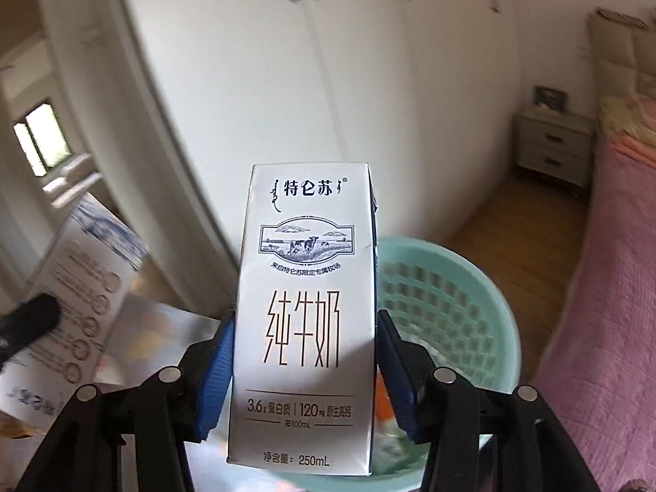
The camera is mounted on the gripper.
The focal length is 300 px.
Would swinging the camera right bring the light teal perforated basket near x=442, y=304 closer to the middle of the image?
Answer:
Yes.
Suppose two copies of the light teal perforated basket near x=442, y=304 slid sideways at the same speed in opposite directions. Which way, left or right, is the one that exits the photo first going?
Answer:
Right.
